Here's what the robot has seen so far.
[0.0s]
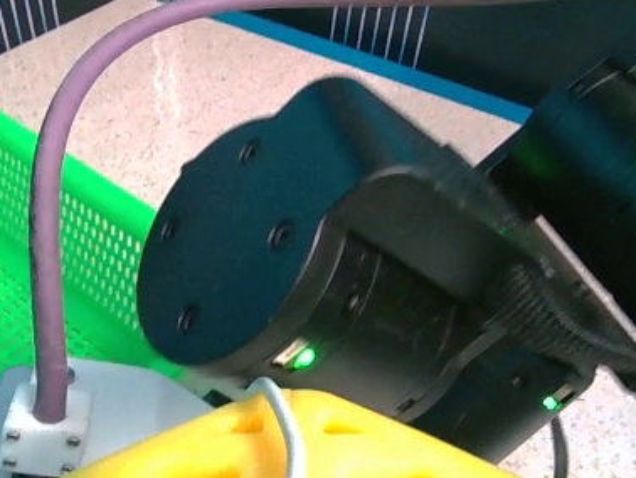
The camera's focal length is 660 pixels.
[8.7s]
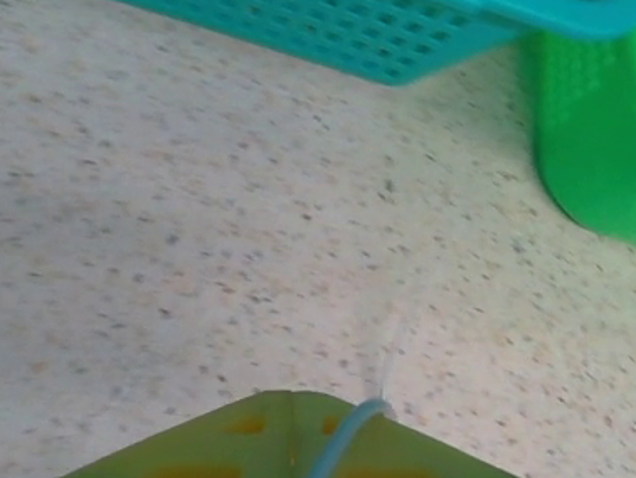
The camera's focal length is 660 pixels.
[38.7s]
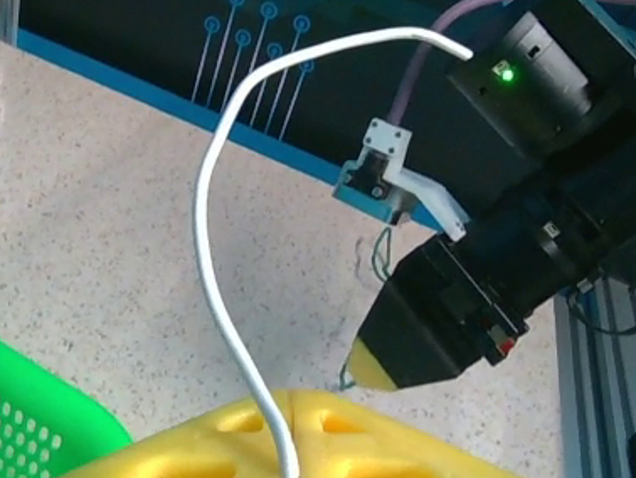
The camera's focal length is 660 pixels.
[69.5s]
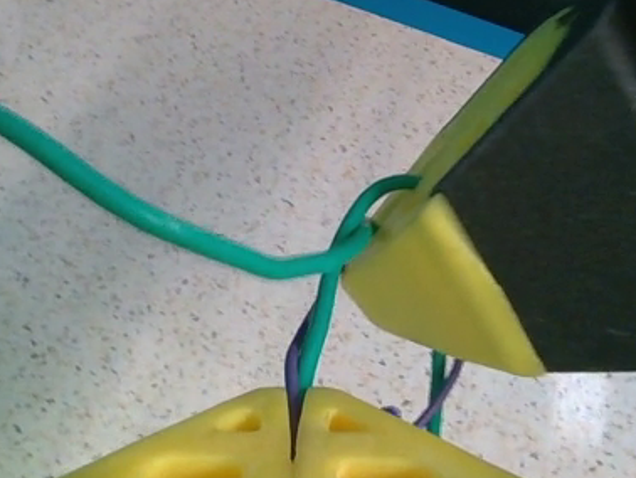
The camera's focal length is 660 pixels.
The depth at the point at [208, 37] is 457 millimetres.
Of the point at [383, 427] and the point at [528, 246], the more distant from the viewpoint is the point at [528, 246].
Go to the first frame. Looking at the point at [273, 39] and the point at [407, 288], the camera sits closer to the point at [407, 288].
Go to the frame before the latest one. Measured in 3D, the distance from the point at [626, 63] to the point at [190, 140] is 460 millimetres.
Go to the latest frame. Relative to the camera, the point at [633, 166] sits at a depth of 95 millimetres.
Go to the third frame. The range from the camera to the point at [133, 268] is 505 millimetres.
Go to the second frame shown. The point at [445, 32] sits 234 millimetres from the camera.
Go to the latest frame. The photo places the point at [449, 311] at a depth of 115 millimetres.
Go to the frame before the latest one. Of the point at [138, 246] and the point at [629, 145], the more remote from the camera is the point at [138, 246].
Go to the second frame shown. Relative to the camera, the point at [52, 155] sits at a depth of 230 millimetres.
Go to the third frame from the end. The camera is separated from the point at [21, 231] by 218 millimetres.
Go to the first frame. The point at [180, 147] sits 592 millimetres from the camera.
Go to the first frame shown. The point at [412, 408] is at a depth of 149 millimetres.
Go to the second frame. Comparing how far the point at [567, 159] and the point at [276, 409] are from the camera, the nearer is the point at [276, 409].
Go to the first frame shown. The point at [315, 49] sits 773 millimetres from the camera.
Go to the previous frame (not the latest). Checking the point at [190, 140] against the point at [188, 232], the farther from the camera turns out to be the point at [190, 140].
